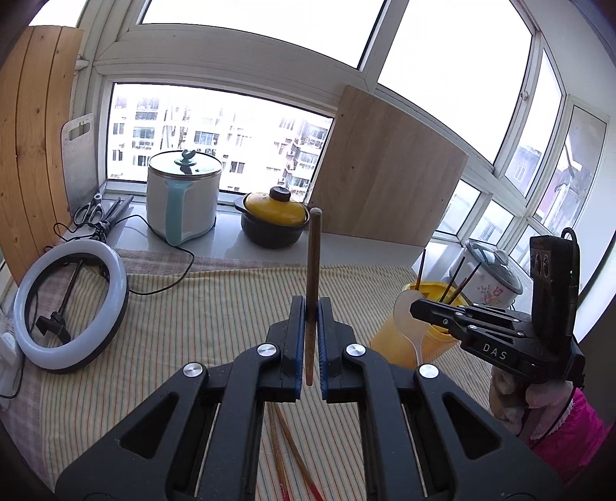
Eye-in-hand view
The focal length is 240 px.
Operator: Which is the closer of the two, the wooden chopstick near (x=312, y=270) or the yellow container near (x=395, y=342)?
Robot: the wooden chopstick
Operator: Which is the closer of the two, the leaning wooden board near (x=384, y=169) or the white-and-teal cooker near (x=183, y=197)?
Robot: the white-and-teal cooker
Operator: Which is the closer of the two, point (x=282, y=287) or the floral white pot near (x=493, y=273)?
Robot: point (x=282, y=287)
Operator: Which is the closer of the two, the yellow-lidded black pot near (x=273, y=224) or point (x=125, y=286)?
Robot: point (x=125, y=286)
